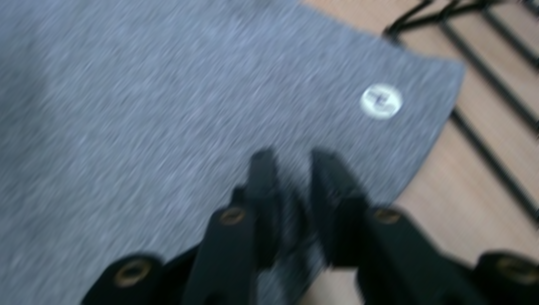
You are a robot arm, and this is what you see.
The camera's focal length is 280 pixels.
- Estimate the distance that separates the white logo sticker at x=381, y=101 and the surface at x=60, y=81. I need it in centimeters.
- Approx. 16.3 centimetres.
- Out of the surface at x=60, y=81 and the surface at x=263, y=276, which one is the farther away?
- The surface at x=60, y=81.
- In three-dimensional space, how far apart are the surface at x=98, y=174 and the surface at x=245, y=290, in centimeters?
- Approx. 8.7 centimetres.
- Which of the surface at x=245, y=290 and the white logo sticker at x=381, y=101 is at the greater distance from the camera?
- The white logo sticker at x=381, y=101.
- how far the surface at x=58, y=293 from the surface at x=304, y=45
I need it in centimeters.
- Approx. 14.6 centimetres.
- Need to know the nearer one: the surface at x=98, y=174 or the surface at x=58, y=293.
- The surface at x=58, y=293.
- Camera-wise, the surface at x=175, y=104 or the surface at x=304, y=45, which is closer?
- The surface at x=175, y=104.
